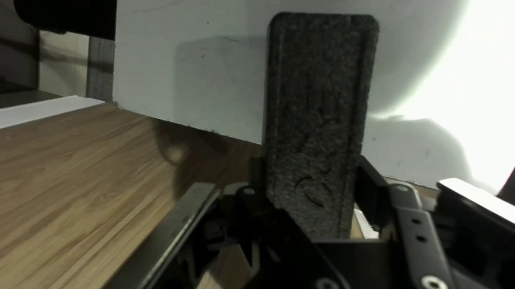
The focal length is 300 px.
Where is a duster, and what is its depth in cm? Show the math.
Location: (322, 96)
Endpoints: (263, 123), (364, 128)
Span in pixels = sqrt((364 - 263)**2 + (128 - 123)**2) = 101 px
Actual span ~ 5.2 cm
Depth = focal length * actual span / span in pixels = 300 * 5.2 / 101 = 15.4 cm
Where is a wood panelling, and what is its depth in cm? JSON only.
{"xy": [89, 185], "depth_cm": 68.2}
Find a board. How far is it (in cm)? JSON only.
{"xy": [194, 56], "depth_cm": 22.4}
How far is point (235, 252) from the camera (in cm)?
56.9
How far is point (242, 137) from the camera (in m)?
0.233
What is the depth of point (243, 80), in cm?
22.2
